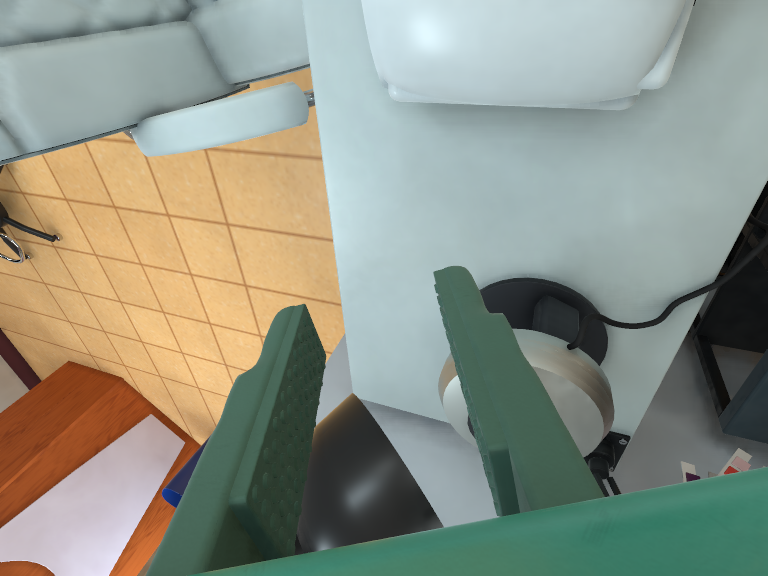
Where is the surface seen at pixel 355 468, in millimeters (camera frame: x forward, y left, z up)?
(244, 17, -106)

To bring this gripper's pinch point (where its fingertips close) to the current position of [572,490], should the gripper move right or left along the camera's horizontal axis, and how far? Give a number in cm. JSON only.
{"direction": "right", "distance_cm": 2.8}

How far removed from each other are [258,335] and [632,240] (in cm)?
185.9

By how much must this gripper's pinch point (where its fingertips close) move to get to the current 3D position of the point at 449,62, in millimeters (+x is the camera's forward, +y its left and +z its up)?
(155, -50, 167)

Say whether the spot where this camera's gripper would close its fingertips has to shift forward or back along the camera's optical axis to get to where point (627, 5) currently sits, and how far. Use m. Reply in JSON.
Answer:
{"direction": "forward", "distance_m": 0.098}

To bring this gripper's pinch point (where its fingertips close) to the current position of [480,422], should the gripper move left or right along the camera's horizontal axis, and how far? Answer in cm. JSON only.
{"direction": "right", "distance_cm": 1.9}

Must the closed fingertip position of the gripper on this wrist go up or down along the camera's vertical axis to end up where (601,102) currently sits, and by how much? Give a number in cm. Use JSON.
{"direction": "up", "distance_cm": 14.1}

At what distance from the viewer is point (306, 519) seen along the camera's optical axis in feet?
0.823

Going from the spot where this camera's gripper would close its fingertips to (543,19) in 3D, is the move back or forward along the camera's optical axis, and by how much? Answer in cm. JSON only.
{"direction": "forward", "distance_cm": 11.3}

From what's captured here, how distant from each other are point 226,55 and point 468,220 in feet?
1.828

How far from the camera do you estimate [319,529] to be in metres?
0.243

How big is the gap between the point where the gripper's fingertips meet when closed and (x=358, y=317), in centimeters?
46.8

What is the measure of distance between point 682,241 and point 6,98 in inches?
31.21

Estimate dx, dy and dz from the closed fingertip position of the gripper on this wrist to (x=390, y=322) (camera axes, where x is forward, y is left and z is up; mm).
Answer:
(448, -12, -45)

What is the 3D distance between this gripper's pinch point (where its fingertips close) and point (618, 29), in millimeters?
242

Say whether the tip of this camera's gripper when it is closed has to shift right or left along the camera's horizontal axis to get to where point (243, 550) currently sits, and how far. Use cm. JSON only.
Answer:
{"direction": "left", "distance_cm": 2.2}

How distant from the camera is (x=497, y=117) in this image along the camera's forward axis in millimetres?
390

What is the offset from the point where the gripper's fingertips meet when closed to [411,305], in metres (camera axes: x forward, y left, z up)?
(0.416, -0.040, -0.020)

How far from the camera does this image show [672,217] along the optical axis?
1.271ft

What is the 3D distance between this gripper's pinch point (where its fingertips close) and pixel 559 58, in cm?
23.2
